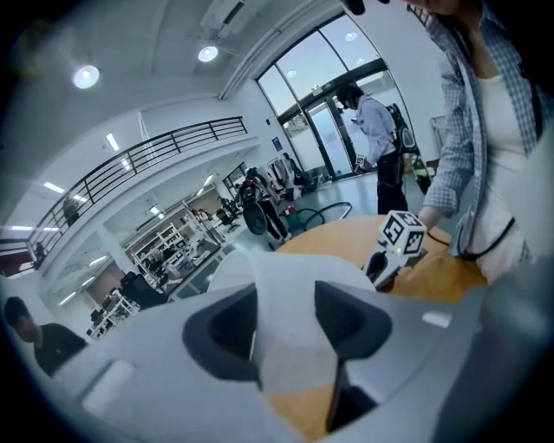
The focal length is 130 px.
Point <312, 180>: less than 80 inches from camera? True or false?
false
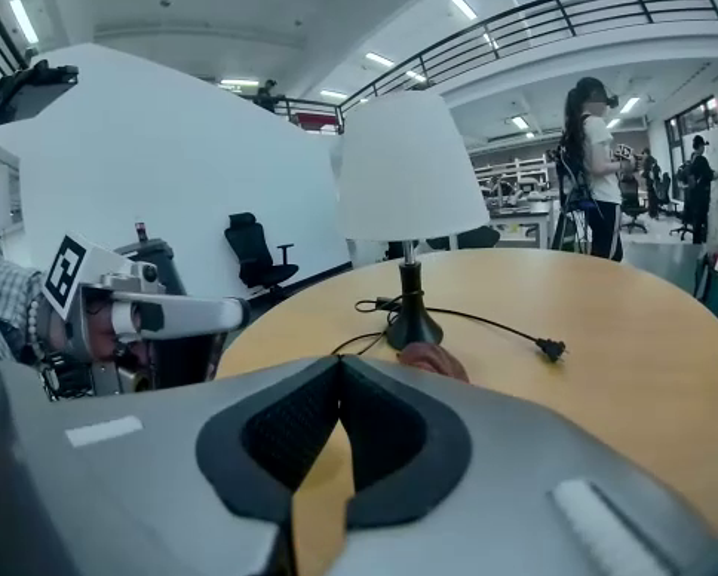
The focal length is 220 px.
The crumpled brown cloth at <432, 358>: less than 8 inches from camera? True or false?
false
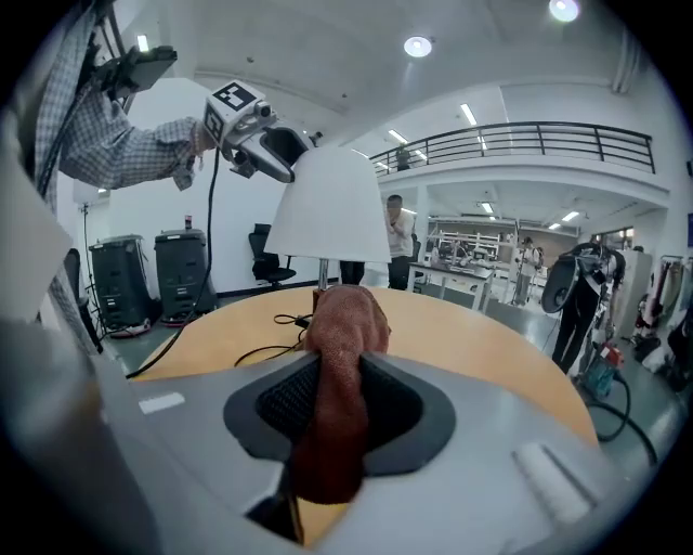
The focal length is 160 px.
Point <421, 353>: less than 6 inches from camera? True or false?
false
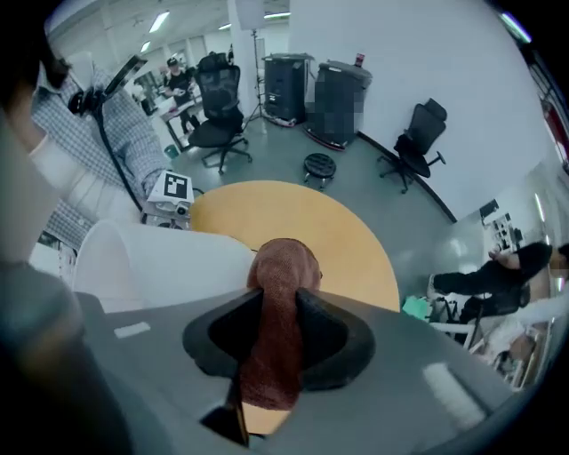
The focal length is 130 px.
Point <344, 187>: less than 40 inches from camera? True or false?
false
